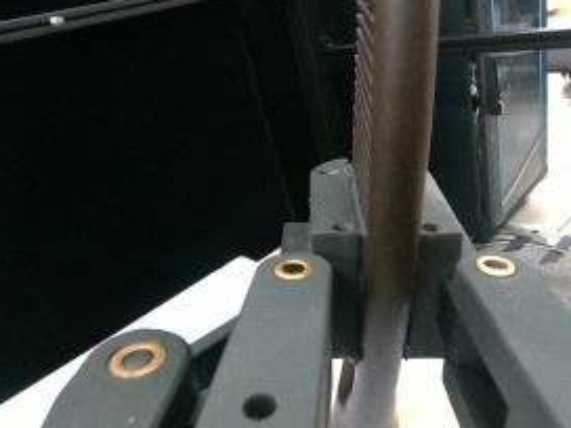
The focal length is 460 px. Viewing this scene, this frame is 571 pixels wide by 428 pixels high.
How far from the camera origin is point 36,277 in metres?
1.122

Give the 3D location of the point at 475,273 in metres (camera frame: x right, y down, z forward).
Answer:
(0.031, 0.010, 0.072)

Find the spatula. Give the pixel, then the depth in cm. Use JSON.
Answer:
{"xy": [395, 156], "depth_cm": 6.9}

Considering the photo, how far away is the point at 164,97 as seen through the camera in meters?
1.198

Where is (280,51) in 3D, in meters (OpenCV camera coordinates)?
(-0.012, -0.485, 1.364)

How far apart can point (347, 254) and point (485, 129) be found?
1498 mm

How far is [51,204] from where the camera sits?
3.614 feet

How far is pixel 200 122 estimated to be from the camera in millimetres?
1273

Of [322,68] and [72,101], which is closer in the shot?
[72,101]

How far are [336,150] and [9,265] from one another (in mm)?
926

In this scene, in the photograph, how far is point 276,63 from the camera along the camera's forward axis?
137.0 cm

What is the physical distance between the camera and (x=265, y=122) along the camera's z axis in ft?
4.597

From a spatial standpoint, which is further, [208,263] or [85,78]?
[208,263]

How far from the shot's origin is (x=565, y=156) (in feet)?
7.134

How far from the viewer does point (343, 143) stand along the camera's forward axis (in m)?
1.476

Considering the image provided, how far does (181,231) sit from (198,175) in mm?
166

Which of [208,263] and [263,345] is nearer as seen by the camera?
[263,345]

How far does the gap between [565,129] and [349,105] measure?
1772mm
